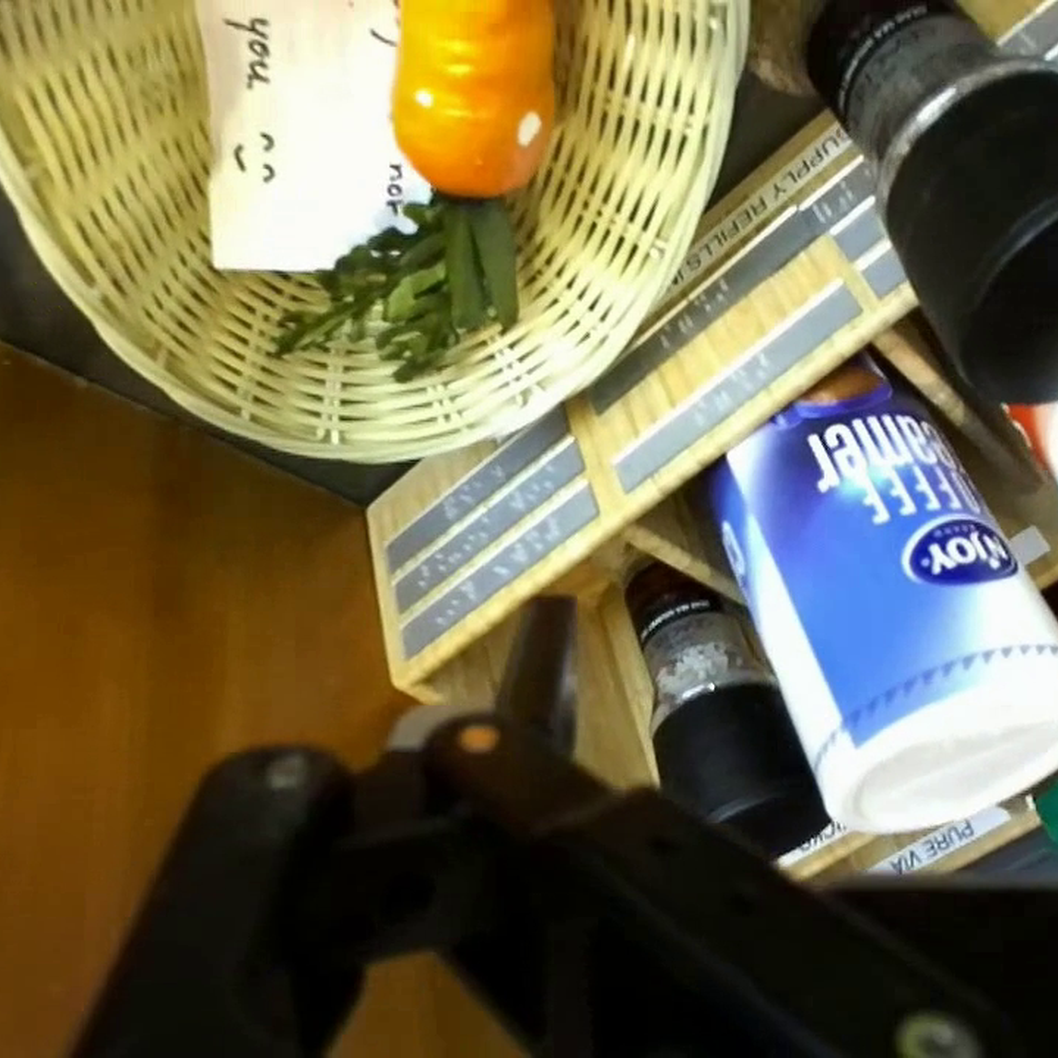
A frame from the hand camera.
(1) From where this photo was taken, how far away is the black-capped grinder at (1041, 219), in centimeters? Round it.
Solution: 21 centimeters from the camera.
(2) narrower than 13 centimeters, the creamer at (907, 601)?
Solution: yes
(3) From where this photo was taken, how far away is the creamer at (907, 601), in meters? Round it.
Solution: The creamer at (907, 601) sits about 0.28 meters away.
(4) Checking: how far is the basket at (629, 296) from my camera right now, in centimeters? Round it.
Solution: Looks like 31 centimeters.
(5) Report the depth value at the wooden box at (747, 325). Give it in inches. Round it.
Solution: Somewhere near 13 inches.
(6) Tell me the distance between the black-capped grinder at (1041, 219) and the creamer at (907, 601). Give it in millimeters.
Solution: 105 millimeters or so.
